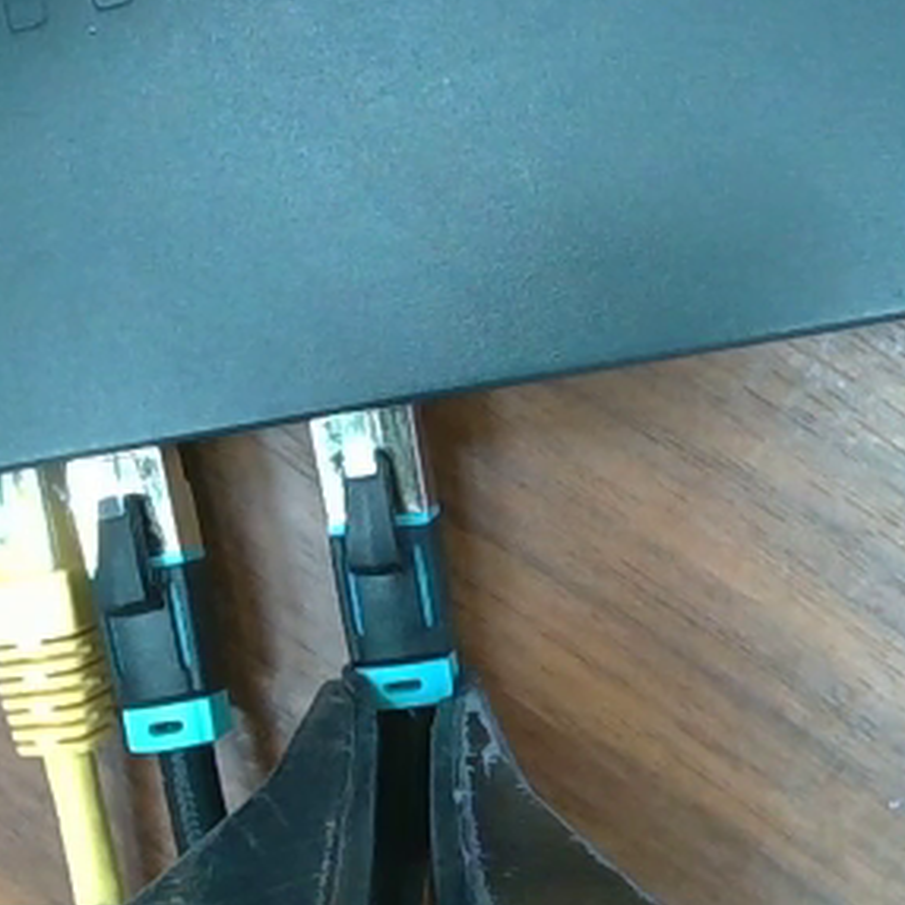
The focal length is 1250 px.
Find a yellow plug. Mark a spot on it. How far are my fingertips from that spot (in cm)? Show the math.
Where the fingertips would meet: pixel (402, 707), depth ≈ 14.9 cm
Yellow plug: pixel (26, 599), depth ≈ 14.5 cm
Ahead = object depth - fingertip depth = 14.5 - 14.9 = -0.4 cm
Right of the fingertips ≈ -4.4 cm
Down from the fingertips ≈ -1.3 cm
Straight-line distance = √(ahead² + right² + down²) = √((-0.4)² + (-4.4)² + (-1.3)²) = 4.6 cm
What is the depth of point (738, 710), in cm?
14.8
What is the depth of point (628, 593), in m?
0.149
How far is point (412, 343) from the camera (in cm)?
12.3
